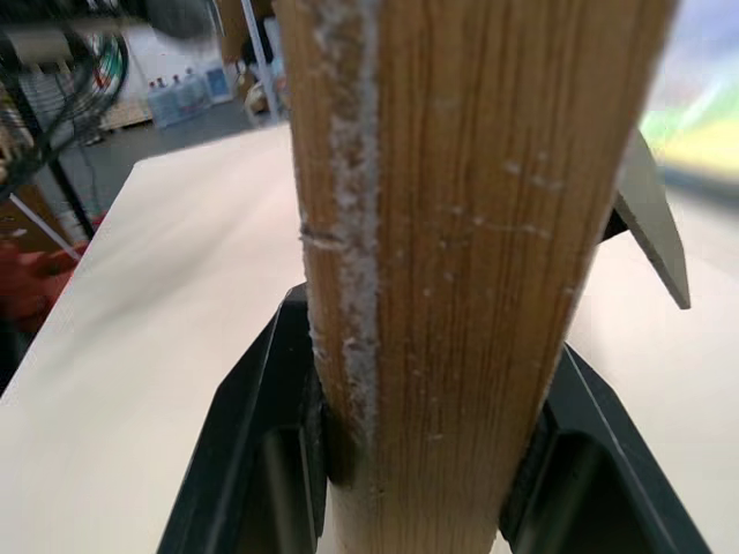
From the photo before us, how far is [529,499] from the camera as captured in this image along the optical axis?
0.061 m

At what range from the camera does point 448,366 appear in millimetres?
52

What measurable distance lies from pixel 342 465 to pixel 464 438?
0.017 meters

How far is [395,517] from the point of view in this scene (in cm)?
6.3

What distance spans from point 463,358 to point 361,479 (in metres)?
0.022

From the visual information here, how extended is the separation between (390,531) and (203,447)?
0.097 feet

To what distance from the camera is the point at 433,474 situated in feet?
0.197

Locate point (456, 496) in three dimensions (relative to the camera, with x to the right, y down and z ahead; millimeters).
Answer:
(13, 31, 63)

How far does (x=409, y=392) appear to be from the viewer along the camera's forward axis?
0.054 meters

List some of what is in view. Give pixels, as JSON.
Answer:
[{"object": "grey fold-out stand", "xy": [654, 230]}]

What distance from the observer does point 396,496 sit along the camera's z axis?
0.060m

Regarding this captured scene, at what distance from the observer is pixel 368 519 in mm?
63

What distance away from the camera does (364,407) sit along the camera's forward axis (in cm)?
5.5

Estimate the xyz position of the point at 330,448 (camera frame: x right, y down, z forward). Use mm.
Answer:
(-4, 23, 60)

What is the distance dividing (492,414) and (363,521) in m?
0.024
